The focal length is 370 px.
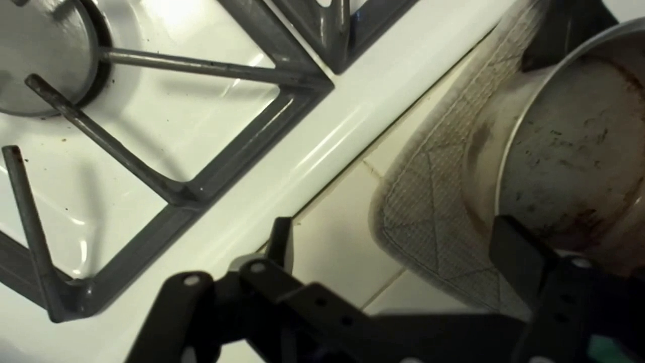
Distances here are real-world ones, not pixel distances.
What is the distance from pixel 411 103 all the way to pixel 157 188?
0.527 feet

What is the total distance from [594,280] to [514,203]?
0.502 ft

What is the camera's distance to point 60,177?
24.4 cm

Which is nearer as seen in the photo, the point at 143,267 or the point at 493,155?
the point at 493,155

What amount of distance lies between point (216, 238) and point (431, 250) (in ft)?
0.47

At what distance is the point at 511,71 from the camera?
0.23 metres

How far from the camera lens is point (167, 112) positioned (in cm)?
24.3

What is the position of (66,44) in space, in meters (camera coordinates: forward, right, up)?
(0.200, -0.140, 0.076)

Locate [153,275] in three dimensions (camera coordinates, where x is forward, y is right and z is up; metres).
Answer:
(0.244, -0.113, -0.060)

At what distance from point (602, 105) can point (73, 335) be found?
37.9cm

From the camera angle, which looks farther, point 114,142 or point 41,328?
point 41,328

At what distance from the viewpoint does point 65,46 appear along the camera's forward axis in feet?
0.66

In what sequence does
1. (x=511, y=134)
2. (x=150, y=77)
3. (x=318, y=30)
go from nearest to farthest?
(x=511, y=134) < (x=318, y=30) < (x=150, y=77)

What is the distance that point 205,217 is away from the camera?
0.781 ft

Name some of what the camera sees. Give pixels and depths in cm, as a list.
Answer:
- worn metal pot (579, 141): 24.4 cm

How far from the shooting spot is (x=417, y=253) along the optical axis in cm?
24.8

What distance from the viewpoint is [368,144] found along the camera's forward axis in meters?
0.24

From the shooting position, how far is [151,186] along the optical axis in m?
0.20
